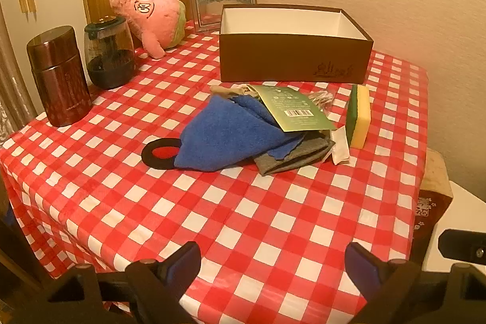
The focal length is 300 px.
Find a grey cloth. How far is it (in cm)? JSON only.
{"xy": [315, 145], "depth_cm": 46.4}
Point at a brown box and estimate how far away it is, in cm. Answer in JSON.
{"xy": [264, 41], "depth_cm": 57.3}
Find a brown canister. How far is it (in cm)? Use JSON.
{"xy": [54, 54], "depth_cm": 41.7}
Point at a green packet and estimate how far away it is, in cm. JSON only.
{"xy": [290, 108], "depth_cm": 49.9}
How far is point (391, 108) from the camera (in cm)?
61.7
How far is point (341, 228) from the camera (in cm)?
39.6
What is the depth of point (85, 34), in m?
0.512
